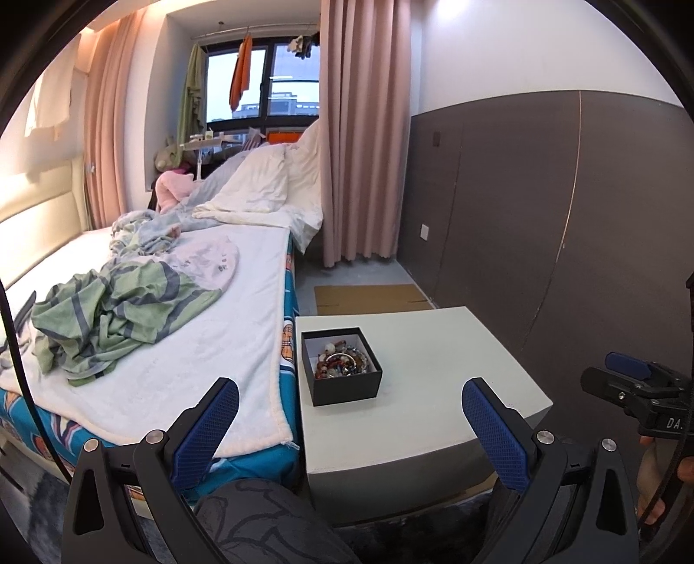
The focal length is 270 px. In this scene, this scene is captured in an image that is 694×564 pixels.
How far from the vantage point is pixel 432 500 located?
1.574 ft

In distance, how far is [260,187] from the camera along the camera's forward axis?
1566 millimetres

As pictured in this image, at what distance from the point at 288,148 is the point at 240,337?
1.901m

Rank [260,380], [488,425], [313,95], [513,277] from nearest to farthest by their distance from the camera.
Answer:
[488,425]
[260,380]
[513,277]
[313,95]

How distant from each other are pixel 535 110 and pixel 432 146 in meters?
0.868

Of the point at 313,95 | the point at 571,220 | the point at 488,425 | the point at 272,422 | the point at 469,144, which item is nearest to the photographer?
the point at 488,425

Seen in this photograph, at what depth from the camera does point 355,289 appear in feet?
5.566

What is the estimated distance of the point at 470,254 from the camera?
3.903ft

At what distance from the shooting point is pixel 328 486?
1.016 feet

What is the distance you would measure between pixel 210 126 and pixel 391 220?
85.03 inches

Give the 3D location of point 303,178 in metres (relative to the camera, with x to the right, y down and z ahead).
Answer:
(-0.320, -0.879, 1.750)

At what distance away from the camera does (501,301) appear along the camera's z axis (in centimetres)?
97.7

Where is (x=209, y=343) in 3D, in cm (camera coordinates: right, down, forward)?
(-27.7, 8.4, 47.7)

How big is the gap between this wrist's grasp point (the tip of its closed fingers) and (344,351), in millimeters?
325

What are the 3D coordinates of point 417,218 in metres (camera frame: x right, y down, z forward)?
(0.476, -0.573, 1.731)

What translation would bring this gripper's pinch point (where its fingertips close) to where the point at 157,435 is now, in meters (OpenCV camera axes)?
(-0.063, 0.010, -0.067)

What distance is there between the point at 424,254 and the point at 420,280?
0.608ft

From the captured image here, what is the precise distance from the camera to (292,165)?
1.745m

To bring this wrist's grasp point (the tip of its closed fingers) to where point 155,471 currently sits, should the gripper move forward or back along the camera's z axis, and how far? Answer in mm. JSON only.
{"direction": "back", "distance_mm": 82}

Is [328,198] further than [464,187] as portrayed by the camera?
Yes

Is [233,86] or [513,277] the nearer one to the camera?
[513,277]

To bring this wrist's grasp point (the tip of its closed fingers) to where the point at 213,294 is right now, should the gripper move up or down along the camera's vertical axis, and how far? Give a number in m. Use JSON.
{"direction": "up", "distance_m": 0.053}

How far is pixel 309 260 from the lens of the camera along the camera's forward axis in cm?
202.8

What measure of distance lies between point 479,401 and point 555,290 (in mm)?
875

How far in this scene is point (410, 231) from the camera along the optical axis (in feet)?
6.135

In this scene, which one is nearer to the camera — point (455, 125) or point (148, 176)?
point (455, 125)

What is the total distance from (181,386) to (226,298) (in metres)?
0.302
